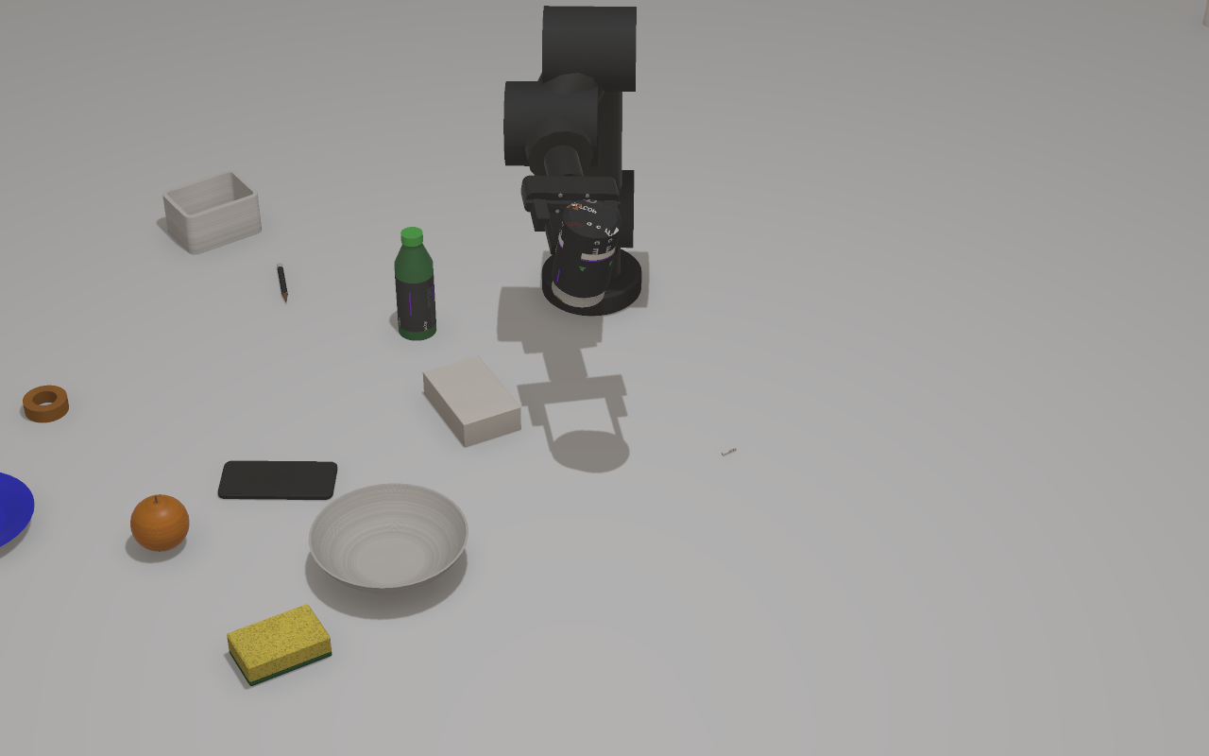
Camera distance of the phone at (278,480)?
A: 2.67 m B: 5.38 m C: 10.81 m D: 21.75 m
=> A: 2.67 m
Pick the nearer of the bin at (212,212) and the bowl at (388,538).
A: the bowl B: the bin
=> A: the bowl
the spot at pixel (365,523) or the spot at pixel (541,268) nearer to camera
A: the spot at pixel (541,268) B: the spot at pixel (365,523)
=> B: the spot at pixel (365,523)
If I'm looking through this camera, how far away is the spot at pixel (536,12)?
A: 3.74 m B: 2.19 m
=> A: 3.74 m
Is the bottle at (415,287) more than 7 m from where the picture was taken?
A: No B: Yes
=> A: No
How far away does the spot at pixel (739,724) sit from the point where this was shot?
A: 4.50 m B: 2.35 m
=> B: 2.35 m
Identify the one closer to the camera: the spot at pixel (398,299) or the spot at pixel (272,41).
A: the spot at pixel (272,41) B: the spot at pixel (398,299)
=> B: the spot at pixel (398,299)
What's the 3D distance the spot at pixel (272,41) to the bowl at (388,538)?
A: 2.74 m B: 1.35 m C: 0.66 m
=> B: 1.35 m
